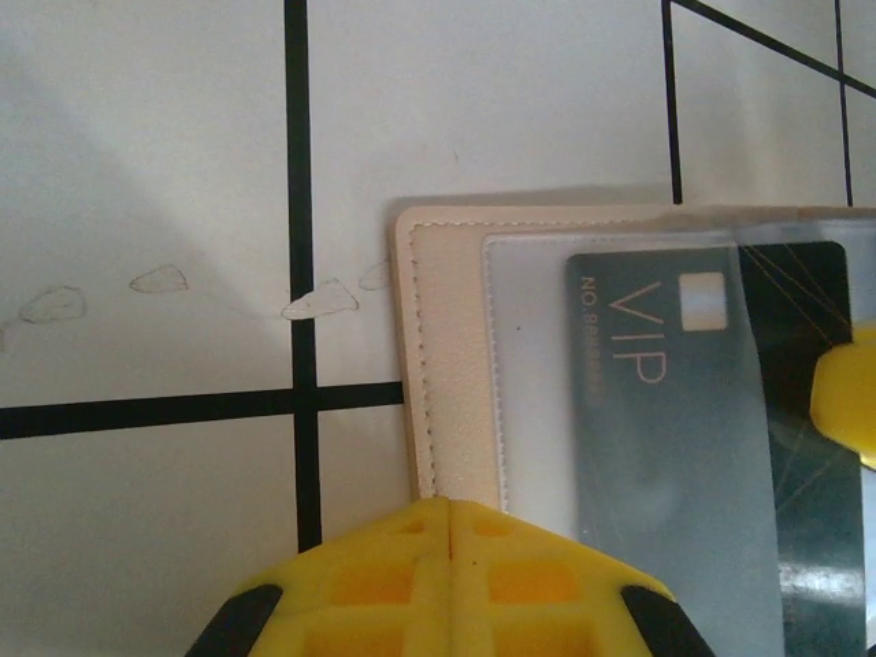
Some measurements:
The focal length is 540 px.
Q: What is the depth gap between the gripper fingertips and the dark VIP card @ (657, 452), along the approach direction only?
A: About 0.8 inches along the axis.
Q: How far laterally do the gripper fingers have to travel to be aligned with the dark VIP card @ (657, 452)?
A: Best guess: 1.7 inches right.
